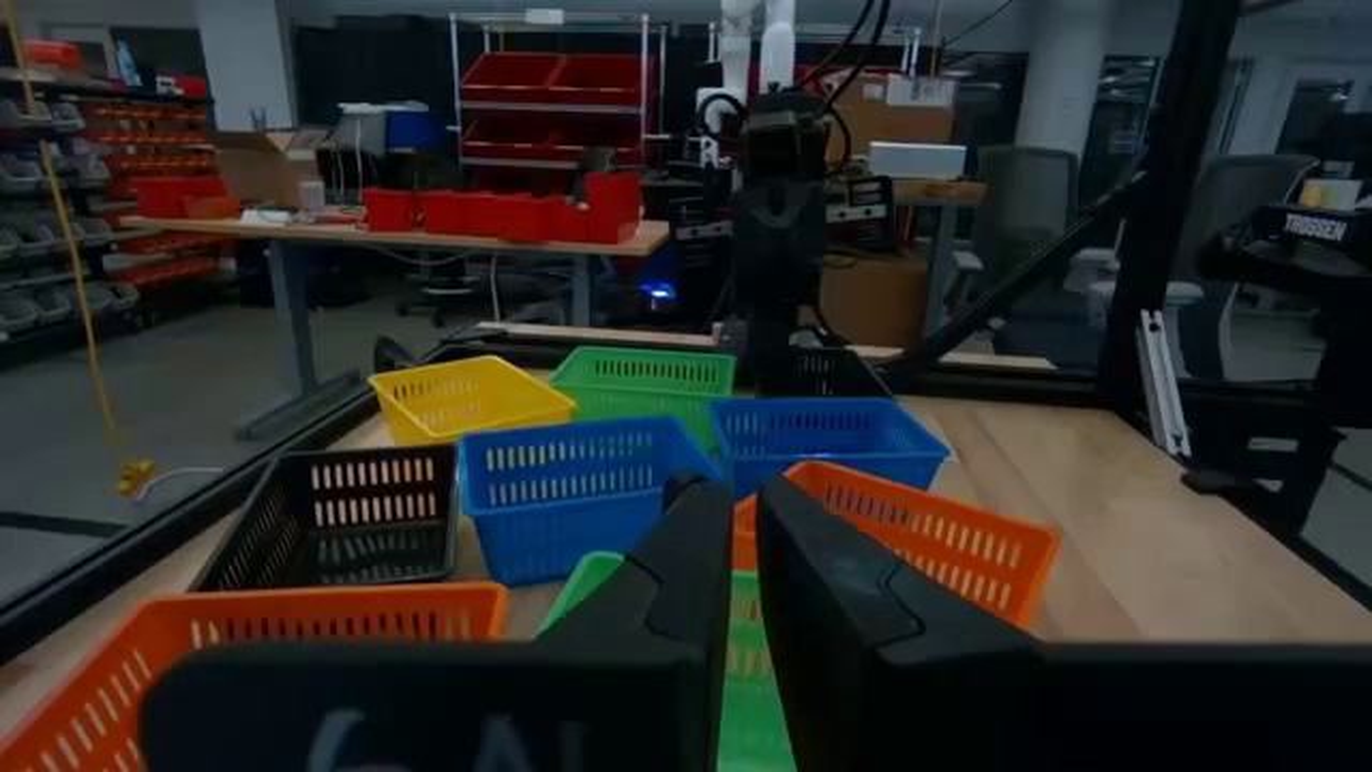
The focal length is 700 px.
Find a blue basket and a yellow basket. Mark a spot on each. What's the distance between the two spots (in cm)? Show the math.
Blue basket: pixel (560, 483), depth: about 50.0 cm
Yellow basket: pixel (444, 399), depth: about 62.0 cm
Gap across the image: about 13.9 cm
Depth gap = 62.0 - 50.0 = 12.0 cm
Total distance = sqrt(gap across the image^2 + depth gap^2) = sqrt(13.9^2 + 12.0^2) = 18.4 cm
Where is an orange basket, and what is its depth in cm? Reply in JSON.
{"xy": [982, 554], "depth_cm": 33.4}
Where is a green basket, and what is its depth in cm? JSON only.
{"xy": [744, 704], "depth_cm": 31.7}
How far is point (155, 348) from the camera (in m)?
3.439
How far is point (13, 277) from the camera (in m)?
3.197
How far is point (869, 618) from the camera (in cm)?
6.4
